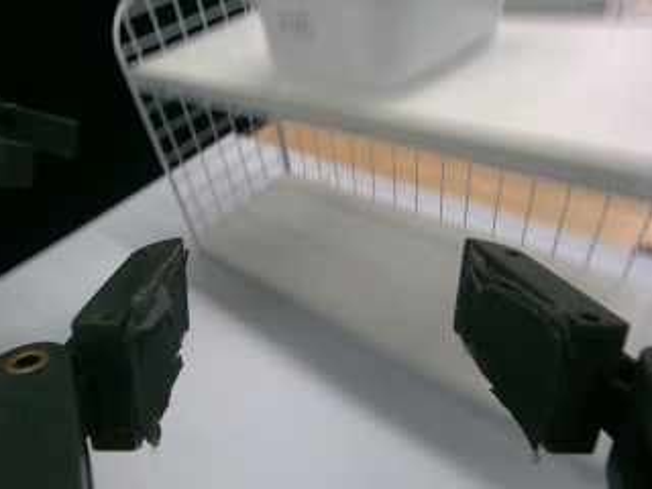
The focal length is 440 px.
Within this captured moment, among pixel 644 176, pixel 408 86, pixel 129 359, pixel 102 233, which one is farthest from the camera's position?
pixel 102 233

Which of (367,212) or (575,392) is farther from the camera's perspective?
(367,212)

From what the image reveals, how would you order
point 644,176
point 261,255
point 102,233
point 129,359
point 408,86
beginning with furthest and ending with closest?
point 102,233 > point 261,255 > point 408,86 > point 644,176 > point 129,359

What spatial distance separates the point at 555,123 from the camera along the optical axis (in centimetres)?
23.4

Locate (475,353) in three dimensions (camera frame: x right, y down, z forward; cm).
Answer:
(3.1, 2.3, 9.6)

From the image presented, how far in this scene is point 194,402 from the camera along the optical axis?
0.34 m

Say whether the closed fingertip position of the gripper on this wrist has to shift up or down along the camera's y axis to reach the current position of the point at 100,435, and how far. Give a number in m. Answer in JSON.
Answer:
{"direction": "down", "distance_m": 0.023}

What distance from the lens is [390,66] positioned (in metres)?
0.27

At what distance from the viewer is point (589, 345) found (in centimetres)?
7.0

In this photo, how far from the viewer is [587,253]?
0.38 m

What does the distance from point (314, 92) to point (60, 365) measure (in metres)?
0.26

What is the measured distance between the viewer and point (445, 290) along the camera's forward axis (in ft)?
1.22

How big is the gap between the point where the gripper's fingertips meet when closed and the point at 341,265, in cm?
29.6

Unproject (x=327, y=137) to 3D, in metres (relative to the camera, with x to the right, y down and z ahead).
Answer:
(0.000, -0.144, 0.597)

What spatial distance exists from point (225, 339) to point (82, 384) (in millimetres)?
325

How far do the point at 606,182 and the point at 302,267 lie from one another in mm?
255

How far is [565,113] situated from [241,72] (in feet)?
0.72

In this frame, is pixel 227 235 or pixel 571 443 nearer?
pixel 571 443

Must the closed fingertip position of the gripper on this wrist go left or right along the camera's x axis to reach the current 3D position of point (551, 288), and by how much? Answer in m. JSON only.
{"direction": "right", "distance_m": 0.041}

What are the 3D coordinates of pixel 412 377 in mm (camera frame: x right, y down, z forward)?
(62, 97, 328)

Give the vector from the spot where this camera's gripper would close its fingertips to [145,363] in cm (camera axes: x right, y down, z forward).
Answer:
(-2.9, 1.2, -4.0)

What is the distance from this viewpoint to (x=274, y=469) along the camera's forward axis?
292 millimetres

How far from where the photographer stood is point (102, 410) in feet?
0.22

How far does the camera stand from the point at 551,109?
0.803 ft

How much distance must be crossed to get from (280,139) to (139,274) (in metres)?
0.47

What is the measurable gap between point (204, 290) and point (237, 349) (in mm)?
84

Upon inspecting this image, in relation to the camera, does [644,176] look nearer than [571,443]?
No
